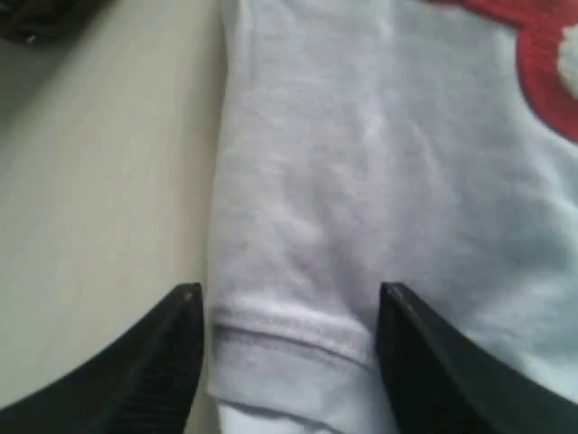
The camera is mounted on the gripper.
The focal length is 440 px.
Input: Compared with the shirt located at (299,329), is the point at (304,70) closer to the camera? (yes/no)
Output: No.
Input: is the camera less than 22 cm away from the point at (571,118)
(yes/no)
Output: Yes.
Input: whats closer to the camera the point at (218,71) or the point at (561,62)
Output: It looks like the point at (561,62) is nearer.
Input: Quick one: depth of the point at (336,144)?
Output: I'd say 13.1 cm.
